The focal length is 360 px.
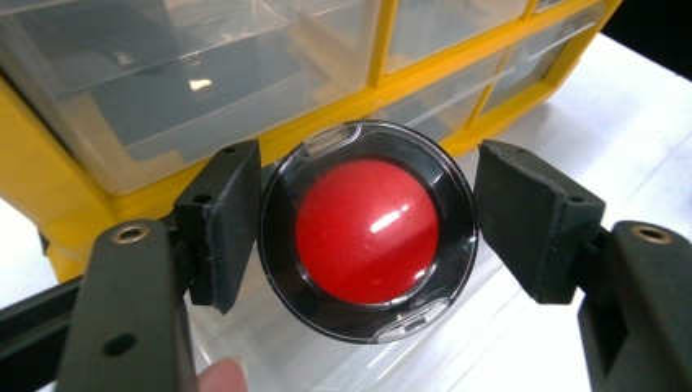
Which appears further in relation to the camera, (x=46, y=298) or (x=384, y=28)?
(x=384, y=28)

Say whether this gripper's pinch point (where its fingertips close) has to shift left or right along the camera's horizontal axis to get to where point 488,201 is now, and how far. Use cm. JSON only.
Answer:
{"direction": "right", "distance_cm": 3.5}

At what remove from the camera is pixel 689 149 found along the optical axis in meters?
0.348

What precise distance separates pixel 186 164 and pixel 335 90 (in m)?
0.068

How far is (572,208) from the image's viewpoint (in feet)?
0.233

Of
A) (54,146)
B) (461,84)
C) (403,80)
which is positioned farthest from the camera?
(461,84)

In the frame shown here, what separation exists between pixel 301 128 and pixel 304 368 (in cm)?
14.1

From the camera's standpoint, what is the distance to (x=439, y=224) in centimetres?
9.0

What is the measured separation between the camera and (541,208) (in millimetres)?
78

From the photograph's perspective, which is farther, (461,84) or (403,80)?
(461,84)

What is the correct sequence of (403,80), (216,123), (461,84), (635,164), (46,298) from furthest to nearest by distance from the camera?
(635,164), (461,84), (403,80), (216,123), (46,298)

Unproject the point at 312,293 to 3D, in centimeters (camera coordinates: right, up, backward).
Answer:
(-0.8, -2.3, -8.5)

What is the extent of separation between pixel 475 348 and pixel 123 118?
0.728 ft

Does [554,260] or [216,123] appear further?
[216,123]

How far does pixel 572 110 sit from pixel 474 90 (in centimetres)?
21.7

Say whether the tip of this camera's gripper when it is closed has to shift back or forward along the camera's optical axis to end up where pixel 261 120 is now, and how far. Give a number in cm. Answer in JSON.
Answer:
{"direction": "forward", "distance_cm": 3.2}

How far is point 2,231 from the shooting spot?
0.757 ft

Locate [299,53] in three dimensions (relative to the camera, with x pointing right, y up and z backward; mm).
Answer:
(-17, 53, -130)

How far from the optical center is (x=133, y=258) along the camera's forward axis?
0.204ft

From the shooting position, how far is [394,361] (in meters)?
0.212

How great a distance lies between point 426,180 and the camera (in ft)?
0.299

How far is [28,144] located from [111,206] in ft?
0.106

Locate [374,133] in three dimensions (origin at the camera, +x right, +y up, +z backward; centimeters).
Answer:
(0.7, 1.6, -9.1)

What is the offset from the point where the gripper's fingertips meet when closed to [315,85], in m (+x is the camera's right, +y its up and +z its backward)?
(-0.017, 0.041, -0.037)

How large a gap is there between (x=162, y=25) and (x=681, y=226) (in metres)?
0.389

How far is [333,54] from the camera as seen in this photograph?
14.0 centimetres

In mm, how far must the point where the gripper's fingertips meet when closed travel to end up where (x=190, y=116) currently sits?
62
